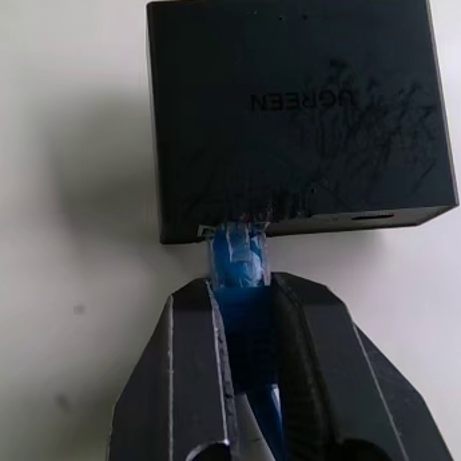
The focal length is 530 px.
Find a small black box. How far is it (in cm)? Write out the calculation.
Position in the image: (301, 110)
Endpoints: (153, 123), (443, 105)
Size in the image = √((443 − 153)² + (123 − 105)²) = 291 px
True size ≈ 5.3 cm
Distance = focal length × true size / size in the image = 530 × 5.3 / 291 = 9.7 cm
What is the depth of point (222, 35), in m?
0.09
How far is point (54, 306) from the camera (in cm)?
10.6
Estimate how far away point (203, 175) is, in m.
0.09
